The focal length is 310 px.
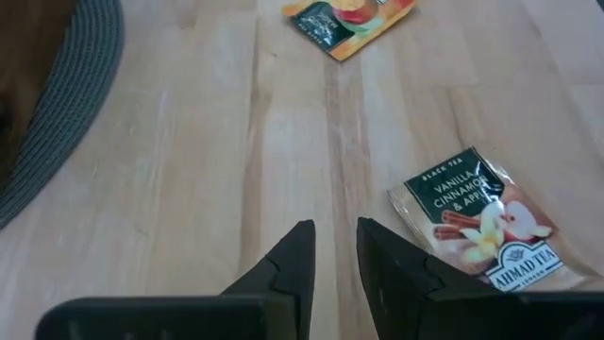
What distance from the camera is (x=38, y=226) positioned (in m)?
0.167

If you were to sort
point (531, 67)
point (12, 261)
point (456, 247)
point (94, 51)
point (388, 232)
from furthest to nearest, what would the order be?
point (94, 51), point (531, 67), point (12, 261), point (456, 247), point (388, 232)

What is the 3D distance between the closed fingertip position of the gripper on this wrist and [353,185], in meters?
0.055

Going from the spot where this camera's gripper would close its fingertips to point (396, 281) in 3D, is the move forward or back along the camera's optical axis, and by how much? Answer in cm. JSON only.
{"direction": "back", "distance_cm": 3.9}

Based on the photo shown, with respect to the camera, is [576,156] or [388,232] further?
[576,156]

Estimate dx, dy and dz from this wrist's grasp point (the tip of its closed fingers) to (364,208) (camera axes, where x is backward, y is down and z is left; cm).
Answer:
(-4.5, -0.1, -2.0)

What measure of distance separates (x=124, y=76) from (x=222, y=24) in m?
0.079

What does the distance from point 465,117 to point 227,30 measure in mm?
172

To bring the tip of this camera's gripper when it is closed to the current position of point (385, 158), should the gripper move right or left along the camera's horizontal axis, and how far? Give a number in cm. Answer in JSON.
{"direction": "right", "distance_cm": 3.4}

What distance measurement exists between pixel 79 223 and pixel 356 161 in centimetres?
15.5

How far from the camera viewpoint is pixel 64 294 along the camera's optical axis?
0.150 m

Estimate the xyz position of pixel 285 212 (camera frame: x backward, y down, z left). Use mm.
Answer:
(-158, 20, 10)

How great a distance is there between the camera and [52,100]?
0.675ft

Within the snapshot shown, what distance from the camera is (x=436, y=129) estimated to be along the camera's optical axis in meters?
0.171

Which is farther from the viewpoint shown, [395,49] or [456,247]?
[395,49]

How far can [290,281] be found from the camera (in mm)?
63

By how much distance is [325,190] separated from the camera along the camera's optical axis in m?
0.161

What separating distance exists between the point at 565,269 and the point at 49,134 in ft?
0.949

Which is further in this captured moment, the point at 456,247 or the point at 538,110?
the point at 538,110

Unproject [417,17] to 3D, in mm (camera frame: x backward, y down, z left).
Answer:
(-210, -108, -78)

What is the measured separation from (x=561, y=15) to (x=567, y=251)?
0.530ft

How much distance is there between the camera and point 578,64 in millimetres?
181

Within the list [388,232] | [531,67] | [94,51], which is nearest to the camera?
[388,232]

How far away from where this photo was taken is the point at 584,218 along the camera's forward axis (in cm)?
14.3

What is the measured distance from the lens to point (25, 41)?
0.662 ft

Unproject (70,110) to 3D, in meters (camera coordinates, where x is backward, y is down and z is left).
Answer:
(-0.201, -0.042, 0.156)

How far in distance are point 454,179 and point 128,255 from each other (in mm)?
169
